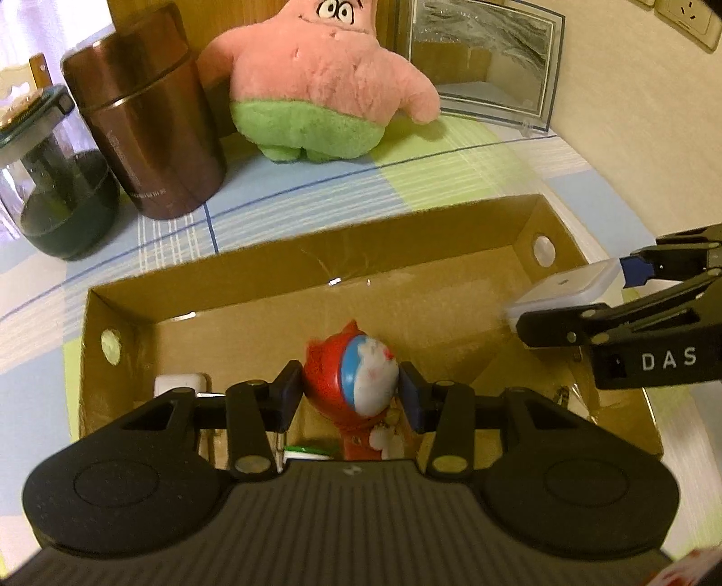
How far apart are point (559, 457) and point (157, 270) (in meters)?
0.216

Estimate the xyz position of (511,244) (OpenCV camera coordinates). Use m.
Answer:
(0.139, -0.037, 0.269)

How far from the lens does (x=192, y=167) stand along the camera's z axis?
27.1 cm

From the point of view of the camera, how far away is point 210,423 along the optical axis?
90 mm

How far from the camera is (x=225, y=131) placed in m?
0.337

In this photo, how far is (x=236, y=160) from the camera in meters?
0.329

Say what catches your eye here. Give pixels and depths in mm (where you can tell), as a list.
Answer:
- open cardboard box [316,253]: 214 mm
- brown metal canister [149,135]: 220 mm
- white charger [181,383]
- pink star plush [316,90]: 235 mm
- dark lid [30,119]

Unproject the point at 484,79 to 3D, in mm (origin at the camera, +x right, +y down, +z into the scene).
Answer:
(163, -254, 333)

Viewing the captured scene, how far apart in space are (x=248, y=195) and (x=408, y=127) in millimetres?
196

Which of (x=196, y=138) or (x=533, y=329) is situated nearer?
(x=533, y=329)

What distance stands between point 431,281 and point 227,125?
277mm

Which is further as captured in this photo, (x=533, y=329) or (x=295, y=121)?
(x=295, y=121)

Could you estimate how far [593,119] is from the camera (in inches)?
12.34

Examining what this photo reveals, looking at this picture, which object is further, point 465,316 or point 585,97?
point 585,97

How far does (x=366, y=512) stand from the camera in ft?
0.156

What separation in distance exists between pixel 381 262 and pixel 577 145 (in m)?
0.360

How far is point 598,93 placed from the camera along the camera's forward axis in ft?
0.937

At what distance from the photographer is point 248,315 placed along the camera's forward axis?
0.235 m
